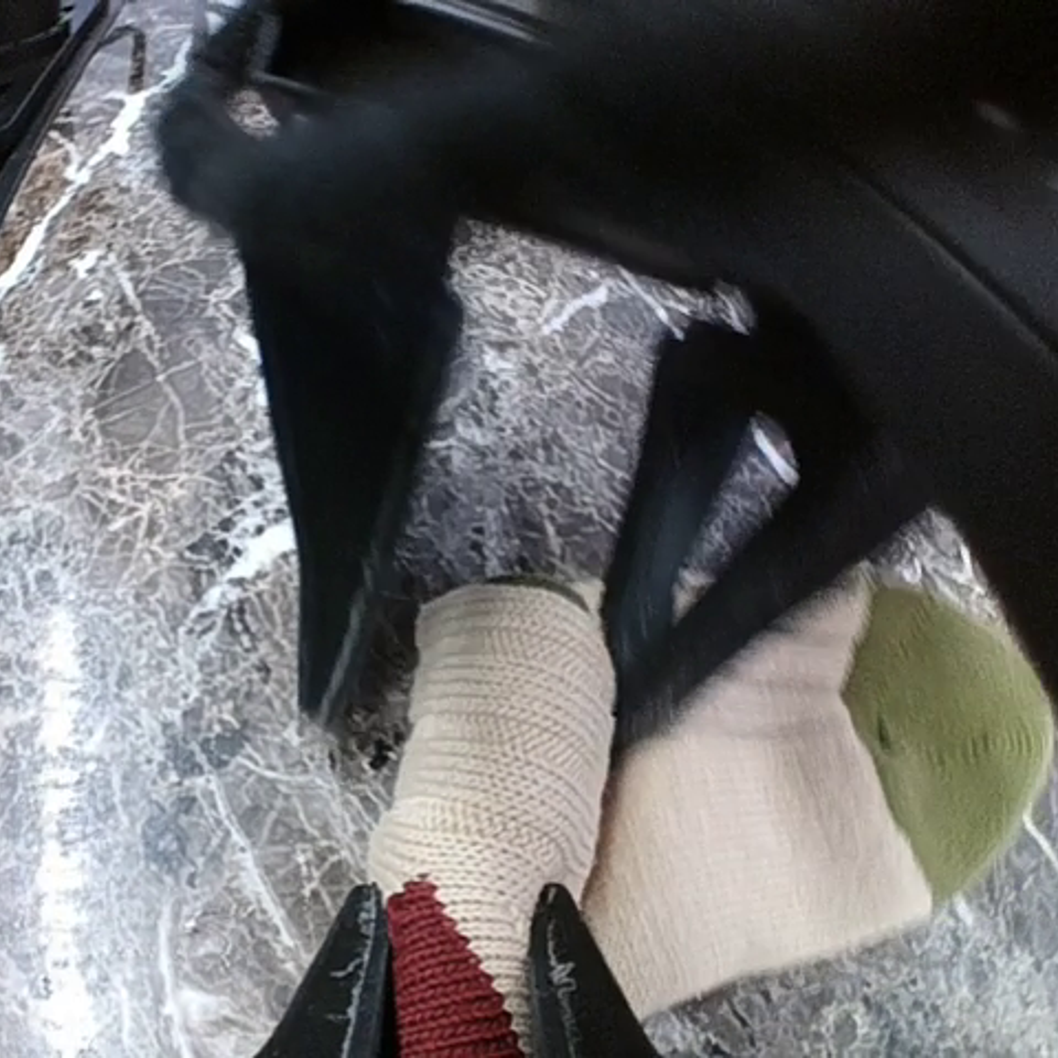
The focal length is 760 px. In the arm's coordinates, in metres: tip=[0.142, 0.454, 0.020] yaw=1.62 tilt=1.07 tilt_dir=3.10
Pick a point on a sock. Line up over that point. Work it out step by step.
Sock: pixel (492, 816)
Where the gripper would land: (457, 914)
Offset right in the picture: about 0.000 m
Offset up in the picture: about 0.010 m
Picture right, in the arm's axes = (cos(yaw), sin(yaw)) = (cos(1.62), sin(1.62)) = (-0.049, 0.999)
Picture up, in the arm's axes = (-sin(yaw), cos(yaw)) = (-0.999, -0.049)
Move = offset right * picture right + offset up * picture up = 0.000 * (-0.049, 0.999) + 0.010 * (-0.999, -0.049) = (-0.010, 0.000) m
Target = tip + move = (0.142, 0.454) + (-0.010, 0.000) = (0.132, 0.454) m
Length of the move = sqrt((-0.010)^2 + 0.000^2) = 0.010 m
Lined up already (within 0.02 m)? 0.010 < 0.02, so yes
